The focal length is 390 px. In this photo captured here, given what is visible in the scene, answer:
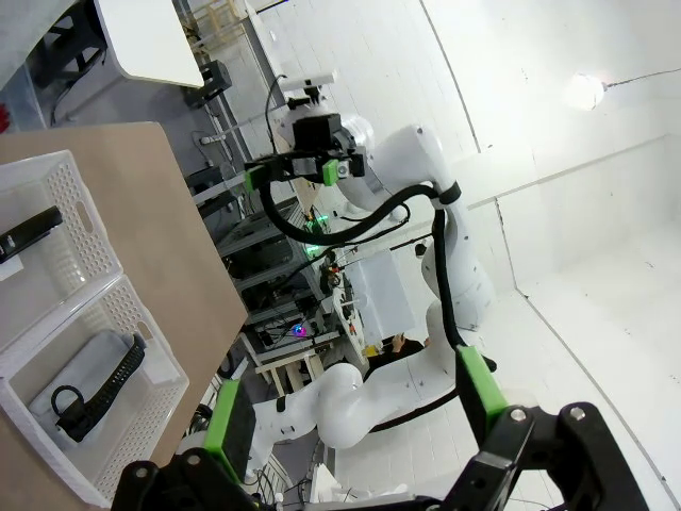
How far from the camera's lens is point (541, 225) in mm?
4180

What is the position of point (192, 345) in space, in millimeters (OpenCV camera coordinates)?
(-318, 178, 766)

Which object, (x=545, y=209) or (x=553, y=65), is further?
(x=545, y=209)

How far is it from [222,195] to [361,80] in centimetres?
205.5

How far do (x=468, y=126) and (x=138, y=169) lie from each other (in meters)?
3.71

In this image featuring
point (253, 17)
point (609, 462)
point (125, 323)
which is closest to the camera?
point (609, 462)

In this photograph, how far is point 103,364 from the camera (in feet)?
1.54

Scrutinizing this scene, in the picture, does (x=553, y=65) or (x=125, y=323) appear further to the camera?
(x=553, y=65)

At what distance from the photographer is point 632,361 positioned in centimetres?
265.8

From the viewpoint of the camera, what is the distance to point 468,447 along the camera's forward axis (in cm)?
279.8

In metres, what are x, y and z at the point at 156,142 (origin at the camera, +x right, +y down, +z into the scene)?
(-0.468, -0.301, 0.869)

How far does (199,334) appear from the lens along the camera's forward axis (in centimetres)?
80.9

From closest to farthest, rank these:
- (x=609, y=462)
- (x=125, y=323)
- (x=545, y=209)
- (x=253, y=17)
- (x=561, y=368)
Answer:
(x=609, y=462) → (x=125, y=323) → (x=253, y=17) → (x=561, y=368) → (x=545, y=209)

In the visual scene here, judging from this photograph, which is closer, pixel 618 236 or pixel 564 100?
pixel 564 100

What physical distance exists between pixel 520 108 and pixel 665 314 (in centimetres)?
264.7

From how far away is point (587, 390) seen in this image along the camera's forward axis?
2.70 m

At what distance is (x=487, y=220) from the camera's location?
4.21 meters

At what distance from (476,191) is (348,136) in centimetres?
389.4

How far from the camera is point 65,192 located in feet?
1.56

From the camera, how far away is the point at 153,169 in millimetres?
822

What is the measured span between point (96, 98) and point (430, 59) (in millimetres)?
3379

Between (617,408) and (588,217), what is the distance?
101.02 inches

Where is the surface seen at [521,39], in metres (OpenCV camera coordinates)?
(1.900, -2.343, 3.309)
